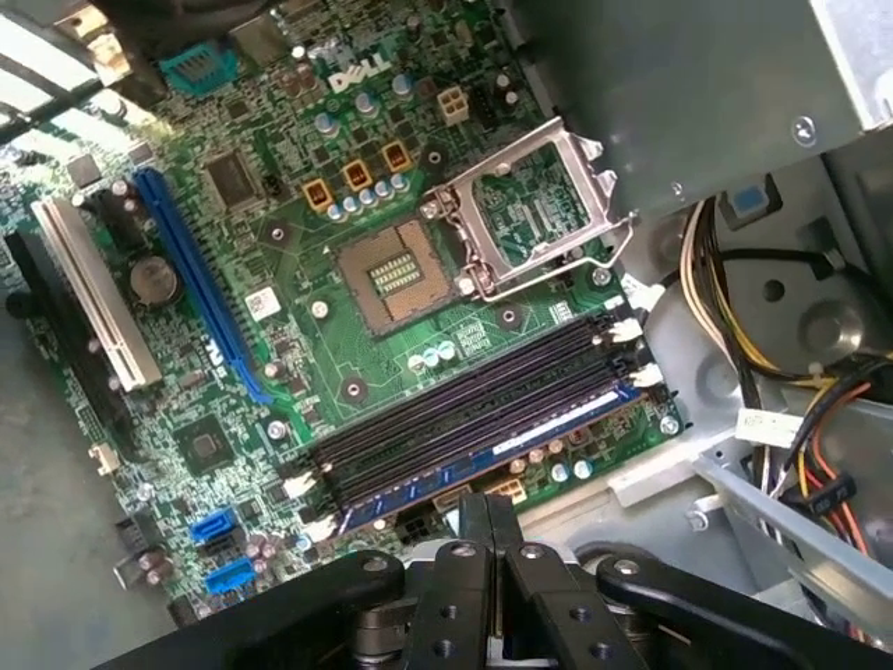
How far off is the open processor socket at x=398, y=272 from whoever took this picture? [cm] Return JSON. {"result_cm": 23.7}
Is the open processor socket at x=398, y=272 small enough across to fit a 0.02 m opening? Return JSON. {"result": false}
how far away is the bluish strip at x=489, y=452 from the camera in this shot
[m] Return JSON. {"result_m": 0.221}
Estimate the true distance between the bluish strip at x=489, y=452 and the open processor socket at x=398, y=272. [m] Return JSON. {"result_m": 0.085}
